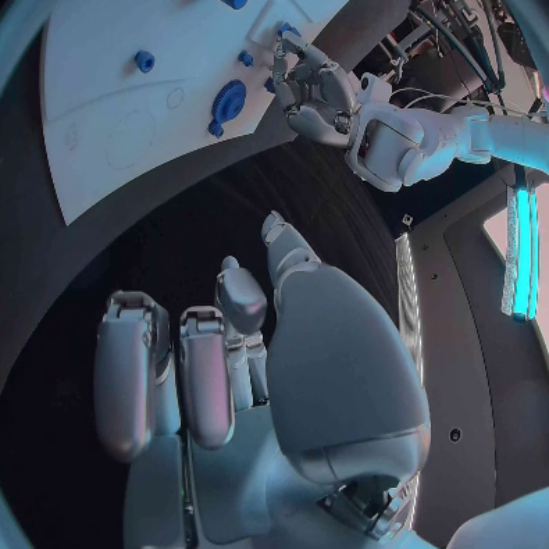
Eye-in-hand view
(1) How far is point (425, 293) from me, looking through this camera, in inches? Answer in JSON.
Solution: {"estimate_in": 59.7}
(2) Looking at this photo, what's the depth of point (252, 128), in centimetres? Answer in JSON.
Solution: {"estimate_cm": 38.7}
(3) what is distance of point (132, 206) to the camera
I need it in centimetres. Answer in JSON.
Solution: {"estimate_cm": 25.1}
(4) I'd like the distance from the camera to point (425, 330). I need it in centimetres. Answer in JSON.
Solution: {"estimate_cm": 130.1}
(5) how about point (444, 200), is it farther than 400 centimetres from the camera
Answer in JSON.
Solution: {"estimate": false}
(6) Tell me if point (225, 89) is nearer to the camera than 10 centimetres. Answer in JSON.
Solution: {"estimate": false}
